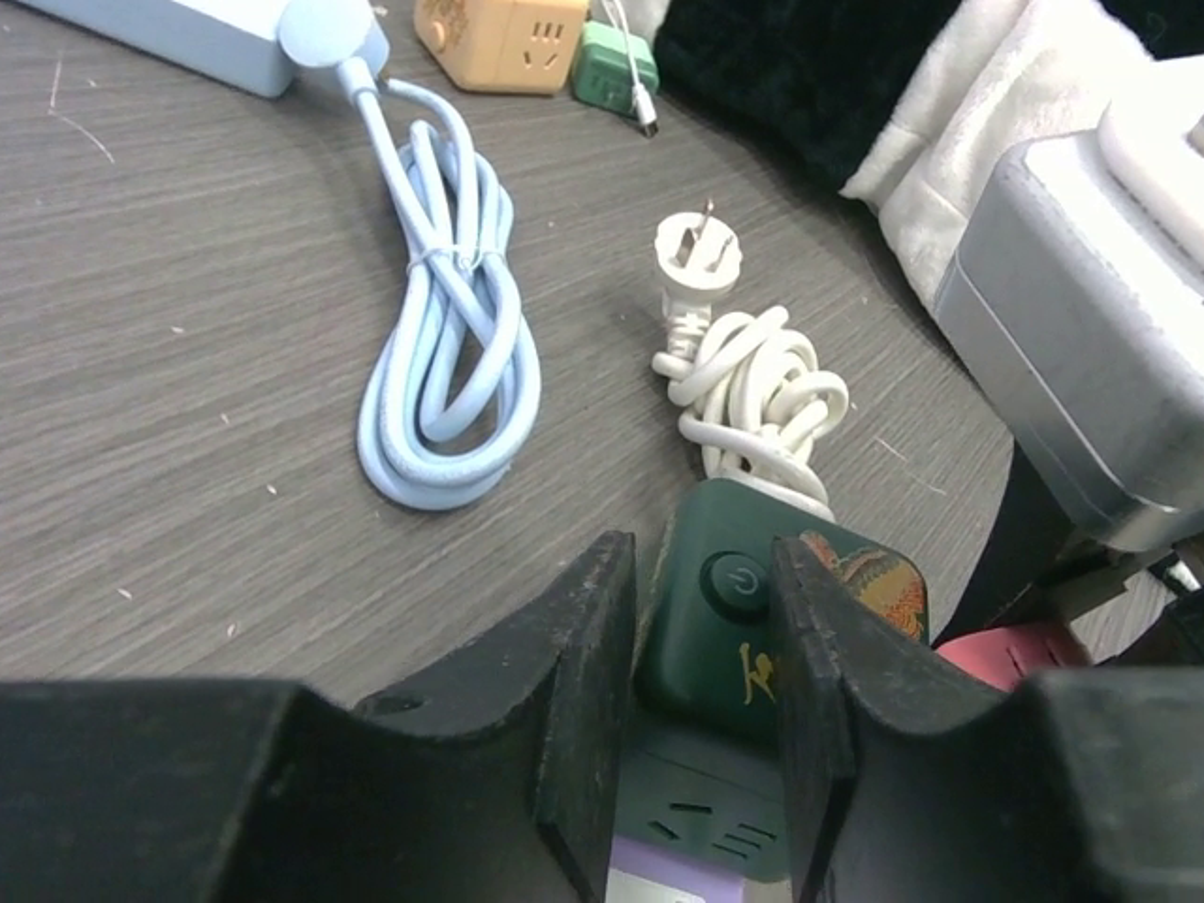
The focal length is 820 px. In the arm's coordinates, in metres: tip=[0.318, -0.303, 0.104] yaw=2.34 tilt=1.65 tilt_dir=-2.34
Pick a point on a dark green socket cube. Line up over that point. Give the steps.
Dark green socket cube: at (734, 612)
Going straight down, the gripper lands at: (699, 553)
Offset right in the image ~ 0.005 m
Offset up in the image ~ -0.013 m
Image right, in the arm's axes = (cos(yaw), sin(yaw)) = (cos(2.34), sin(2.34)) = (-0.696, 0.718)
Image up, in the arm's axes = (-sin(yaw), cos(yaw)) = (-0.718, -0.696)
Move = offset right * image right + offset up * image up = 0.005 * (-0.696, 0.718) + (-0.013) * (-0.718, -0.696) = (0.006, 0.013) m
Goal = tip + move = (0.318, -0.303) + (0.006, 0.013) = (0.324, -0.290) m
Length of the move = sqrt(0.006**2 + 0.013**2) = 0.014 m
Already lined up (within 0.02 m)? 0.014 < 0.02, so yes
